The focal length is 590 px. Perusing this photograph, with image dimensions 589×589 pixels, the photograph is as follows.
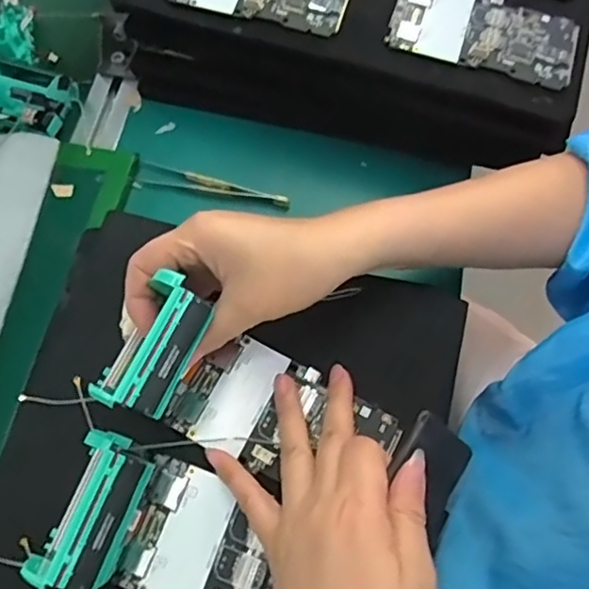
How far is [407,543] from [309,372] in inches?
4.41

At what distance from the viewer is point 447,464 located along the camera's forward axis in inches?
12.91

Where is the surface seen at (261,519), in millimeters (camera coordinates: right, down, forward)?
(-16, 115, 322)

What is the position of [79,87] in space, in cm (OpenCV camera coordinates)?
(-18.4, -17.8, 50.4)

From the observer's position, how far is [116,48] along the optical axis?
50.1 cm

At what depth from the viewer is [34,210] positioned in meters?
0.456

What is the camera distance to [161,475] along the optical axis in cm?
34.7

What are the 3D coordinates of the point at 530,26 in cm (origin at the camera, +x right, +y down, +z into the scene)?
(16.8, -19.0, 39.8)

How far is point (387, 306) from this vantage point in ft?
1.293

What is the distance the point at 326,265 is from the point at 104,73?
315 millimetres

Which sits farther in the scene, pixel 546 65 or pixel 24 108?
pixel 24 108

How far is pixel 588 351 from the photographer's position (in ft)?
0.963

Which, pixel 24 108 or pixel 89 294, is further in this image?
pixel 24 108

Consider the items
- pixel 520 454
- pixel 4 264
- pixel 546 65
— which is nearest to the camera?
pixel 520 454

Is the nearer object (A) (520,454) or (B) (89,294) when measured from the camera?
(A) (520,454)

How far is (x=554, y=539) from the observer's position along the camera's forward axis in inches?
10.95

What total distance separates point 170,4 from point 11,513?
0.341 m

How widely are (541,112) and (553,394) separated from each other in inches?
7.39

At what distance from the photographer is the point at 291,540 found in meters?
0.293

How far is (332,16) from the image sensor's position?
407 mm

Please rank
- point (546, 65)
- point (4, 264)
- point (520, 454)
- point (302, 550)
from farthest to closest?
1. point (4, 264)
2. point (546, 65)
3. point (520, 454)
4. point (302, 550)

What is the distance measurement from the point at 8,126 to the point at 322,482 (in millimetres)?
389

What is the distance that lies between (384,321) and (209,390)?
12.1 centimetres
